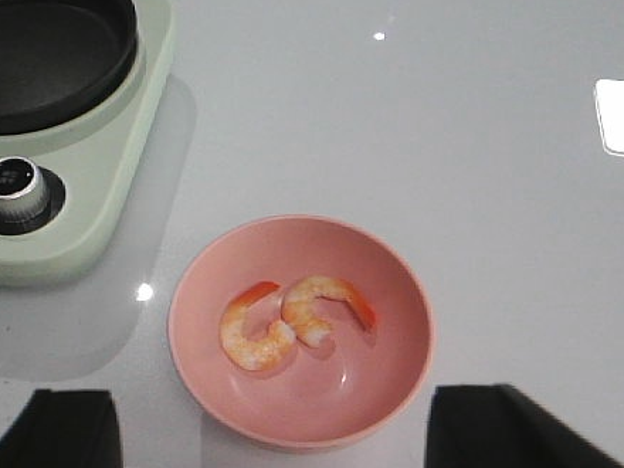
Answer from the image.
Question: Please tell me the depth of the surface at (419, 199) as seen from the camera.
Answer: About 48.5 cm

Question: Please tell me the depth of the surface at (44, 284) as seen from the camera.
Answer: About 42.5 cm

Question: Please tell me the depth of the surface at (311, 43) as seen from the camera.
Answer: About 57.8 cm

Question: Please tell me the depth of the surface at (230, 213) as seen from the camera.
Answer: About 46.7 cm

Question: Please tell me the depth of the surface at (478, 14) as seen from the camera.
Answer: About 61.1 cm

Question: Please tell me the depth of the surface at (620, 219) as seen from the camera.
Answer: About 48.4 cm

